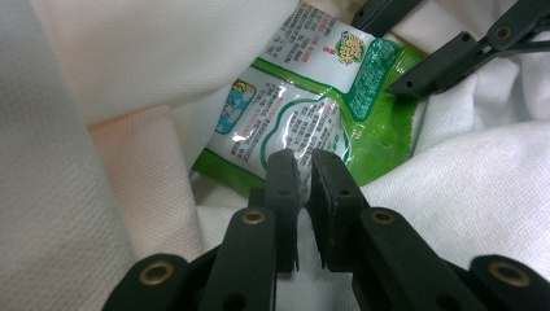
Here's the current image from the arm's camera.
**Question:** Depth to the point at (293,26), please. Use mm. No need to be exact. Return JSON.
**Answer:** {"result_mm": 138}

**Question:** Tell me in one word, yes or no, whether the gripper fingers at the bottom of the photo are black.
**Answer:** Yes

**Question:** What distance separates the packet at (305,103) from the camera? Use mm. No need to be exact. Return JSON.
**Answer:** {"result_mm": 124}

**Question:** Say the depth of the point at (288,58). Use mm. No need to be exact. Return JSON.
**Answer:** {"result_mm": 131}

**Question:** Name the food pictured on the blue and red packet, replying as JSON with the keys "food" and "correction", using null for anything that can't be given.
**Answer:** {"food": null, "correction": "The packet is green and white, not blue and red, and no food can be clearly made out on it."}

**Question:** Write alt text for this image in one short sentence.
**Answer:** A shiny printed packet lies on rumpled pale fabric, with dark robotic gripper fingers reaching in from the bottom and top right.

